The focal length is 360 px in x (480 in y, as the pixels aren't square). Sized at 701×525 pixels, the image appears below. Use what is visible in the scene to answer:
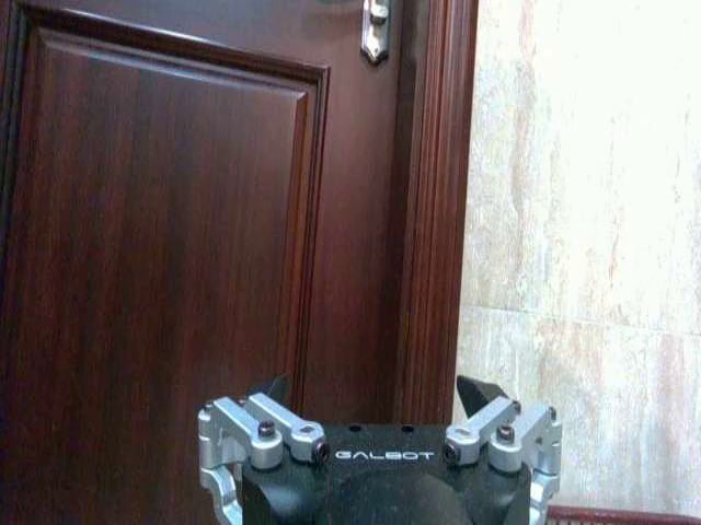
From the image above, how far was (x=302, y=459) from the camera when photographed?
0.434 ft

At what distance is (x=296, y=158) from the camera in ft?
1.839

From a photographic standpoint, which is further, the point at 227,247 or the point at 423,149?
the point at 227,247

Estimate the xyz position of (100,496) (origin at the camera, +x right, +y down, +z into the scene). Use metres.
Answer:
(-0.369, 0.251, 0.507)

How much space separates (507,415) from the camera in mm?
149

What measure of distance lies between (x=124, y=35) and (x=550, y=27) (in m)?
0.629

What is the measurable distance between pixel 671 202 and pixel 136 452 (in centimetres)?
85.8

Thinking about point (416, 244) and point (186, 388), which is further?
point (186, 388)

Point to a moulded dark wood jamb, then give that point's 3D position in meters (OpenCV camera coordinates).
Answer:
[435,219], at (0.106, -0.046, 0.480)

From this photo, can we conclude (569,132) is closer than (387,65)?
Yes

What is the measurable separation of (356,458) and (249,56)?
1.768ft

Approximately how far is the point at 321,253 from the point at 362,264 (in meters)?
0.066

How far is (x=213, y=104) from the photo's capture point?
1.774 feet

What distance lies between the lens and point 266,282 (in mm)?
549

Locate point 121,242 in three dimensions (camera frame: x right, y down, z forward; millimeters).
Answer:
(-343, -24, 516)

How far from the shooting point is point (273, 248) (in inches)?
21.71

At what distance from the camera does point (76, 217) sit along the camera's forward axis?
506 mm

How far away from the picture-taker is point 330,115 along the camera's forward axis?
22.44 inches
